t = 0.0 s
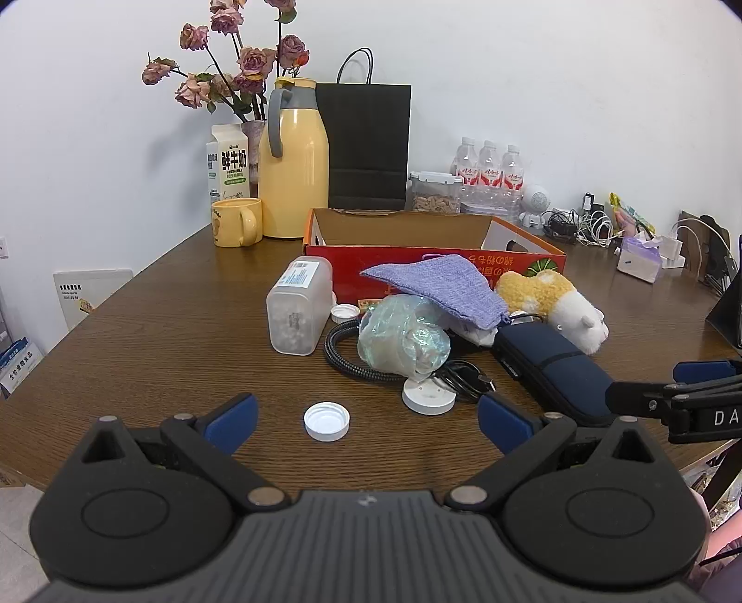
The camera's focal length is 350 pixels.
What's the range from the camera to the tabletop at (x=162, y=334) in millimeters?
Looks like 316 millimetres.
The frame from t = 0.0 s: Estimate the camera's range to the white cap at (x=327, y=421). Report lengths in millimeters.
Depth: 219 millimetres.
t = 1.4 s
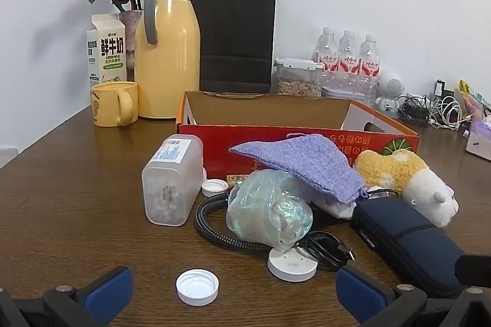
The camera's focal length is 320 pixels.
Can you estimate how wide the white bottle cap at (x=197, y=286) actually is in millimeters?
Around 31 millimetres across.
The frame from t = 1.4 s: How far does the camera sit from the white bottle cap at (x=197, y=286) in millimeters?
218 millimetres, roughly.
